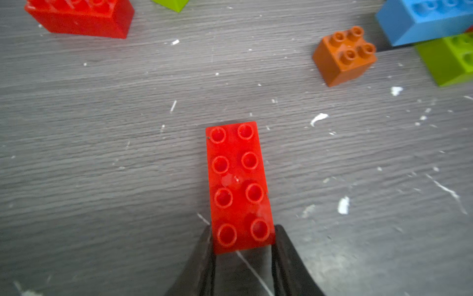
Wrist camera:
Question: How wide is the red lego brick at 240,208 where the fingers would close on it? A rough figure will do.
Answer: about 3 centimeters

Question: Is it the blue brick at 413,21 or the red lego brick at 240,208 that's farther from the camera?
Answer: the blue brick

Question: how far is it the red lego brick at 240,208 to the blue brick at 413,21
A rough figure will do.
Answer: about 17 centimeters

